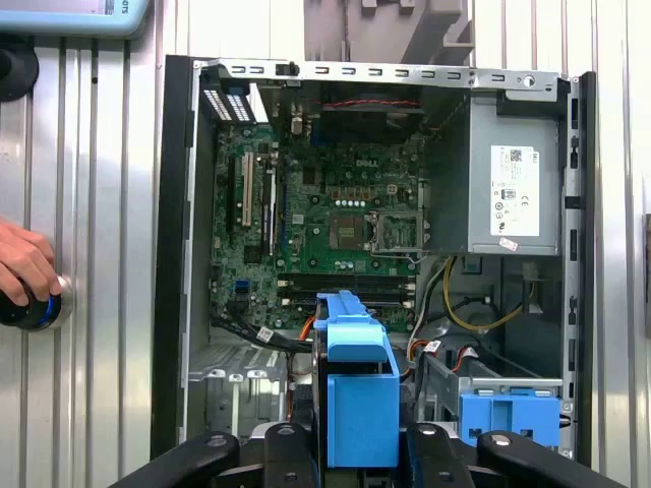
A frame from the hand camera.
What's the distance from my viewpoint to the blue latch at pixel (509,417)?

approx. 330 millimeters

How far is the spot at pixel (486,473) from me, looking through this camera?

approx. 104 millimeters

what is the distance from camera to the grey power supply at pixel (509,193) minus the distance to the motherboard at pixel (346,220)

approx. -137 millimeters

